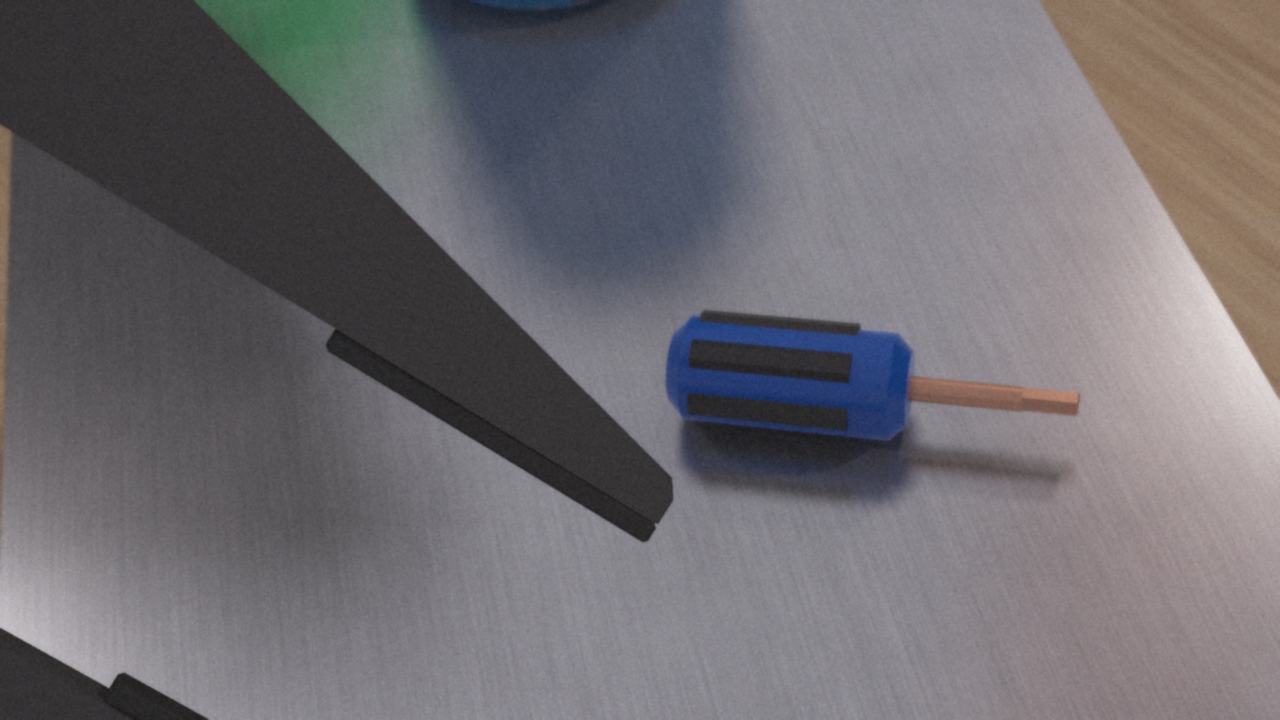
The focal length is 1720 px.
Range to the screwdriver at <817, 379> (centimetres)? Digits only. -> 31.0
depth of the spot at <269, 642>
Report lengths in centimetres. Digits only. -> 31.2
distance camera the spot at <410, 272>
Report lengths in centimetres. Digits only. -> 17.5
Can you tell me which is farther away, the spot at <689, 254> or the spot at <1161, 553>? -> spot at <689, 254>
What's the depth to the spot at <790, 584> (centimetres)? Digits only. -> 30.6
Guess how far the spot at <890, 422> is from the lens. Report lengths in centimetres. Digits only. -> 31.0
